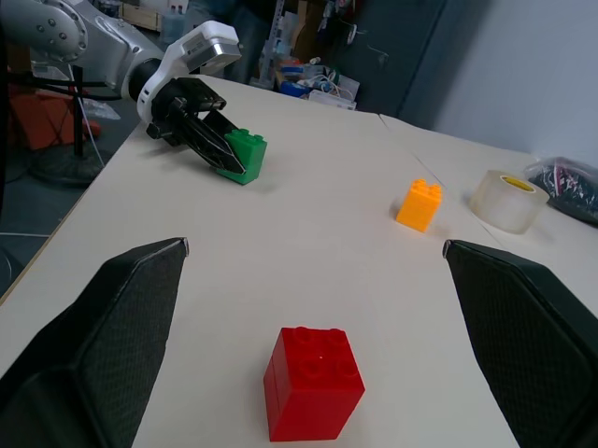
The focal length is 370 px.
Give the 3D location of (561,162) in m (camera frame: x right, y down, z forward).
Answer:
(0.462, -0.103, 0.636)

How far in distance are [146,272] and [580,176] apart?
0.700 meters

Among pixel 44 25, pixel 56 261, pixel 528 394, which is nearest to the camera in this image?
pixel 528 394

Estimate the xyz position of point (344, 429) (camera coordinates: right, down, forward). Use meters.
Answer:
(0.022, 0.095, 0.168)

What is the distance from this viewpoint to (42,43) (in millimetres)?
321

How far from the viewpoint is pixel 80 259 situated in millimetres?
215

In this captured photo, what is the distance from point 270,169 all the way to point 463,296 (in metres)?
0.320

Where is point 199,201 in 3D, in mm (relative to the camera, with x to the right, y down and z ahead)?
(-79, -17, 305)

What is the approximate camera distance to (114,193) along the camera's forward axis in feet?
0.919

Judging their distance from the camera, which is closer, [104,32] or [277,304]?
[277,304]

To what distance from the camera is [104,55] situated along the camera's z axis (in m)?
0.338

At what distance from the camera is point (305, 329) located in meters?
0.165

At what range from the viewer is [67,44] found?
325mm

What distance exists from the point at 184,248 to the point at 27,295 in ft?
0.448

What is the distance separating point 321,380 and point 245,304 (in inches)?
3.28

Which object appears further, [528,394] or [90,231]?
[90,231]

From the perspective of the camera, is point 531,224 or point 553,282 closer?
point 553,282

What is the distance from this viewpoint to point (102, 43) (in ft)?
1.093

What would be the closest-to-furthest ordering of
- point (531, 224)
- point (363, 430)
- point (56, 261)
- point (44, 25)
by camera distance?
point (363, 430)
point (56, 261)
point (44, 25)
point (531, 224)

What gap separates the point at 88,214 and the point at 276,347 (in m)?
0.169

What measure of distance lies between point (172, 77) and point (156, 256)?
0.295 metres

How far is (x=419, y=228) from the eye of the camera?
1.187 feet

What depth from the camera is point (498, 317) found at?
77 millimetres
